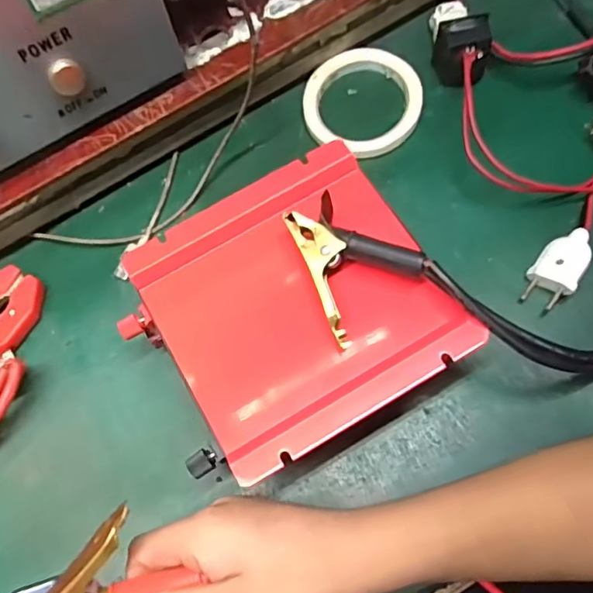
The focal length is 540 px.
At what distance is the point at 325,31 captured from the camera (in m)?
0.45

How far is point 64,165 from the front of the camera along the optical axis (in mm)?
410

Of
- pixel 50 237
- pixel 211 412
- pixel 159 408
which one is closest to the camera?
pixel 211 412

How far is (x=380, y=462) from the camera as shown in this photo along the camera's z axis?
348mm

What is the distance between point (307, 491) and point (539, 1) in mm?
462

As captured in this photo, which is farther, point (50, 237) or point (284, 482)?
point (50, 237)

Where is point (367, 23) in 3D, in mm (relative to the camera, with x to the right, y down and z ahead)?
(59, -220, 464)

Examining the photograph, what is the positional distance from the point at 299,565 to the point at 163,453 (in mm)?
147

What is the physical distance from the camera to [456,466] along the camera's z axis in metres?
0.34

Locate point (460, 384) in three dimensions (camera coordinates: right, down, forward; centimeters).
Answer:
(11.3, 6.2, 36.3)

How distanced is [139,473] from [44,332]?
13.3cm

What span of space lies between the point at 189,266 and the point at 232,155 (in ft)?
0.47

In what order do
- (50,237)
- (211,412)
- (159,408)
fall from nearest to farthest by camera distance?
(211,412), (159,408), (50,237)

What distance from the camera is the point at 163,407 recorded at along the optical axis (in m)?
0.38

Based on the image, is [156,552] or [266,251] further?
[266,251]

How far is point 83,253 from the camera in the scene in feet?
1.43

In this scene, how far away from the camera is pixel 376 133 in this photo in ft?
1.47

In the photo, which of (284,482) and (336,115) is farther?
(336,115)

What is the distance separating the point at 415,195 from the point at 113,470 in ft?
0.99

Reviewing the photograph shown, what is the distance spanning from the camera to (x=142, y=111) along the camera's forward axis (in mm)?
417

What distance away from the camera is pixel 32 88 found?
1.181 feet

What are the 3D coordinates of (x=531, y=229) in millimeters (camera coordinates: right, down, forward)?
(175, -48, 401)

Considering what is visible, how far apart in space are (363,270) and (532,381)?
0.474ft
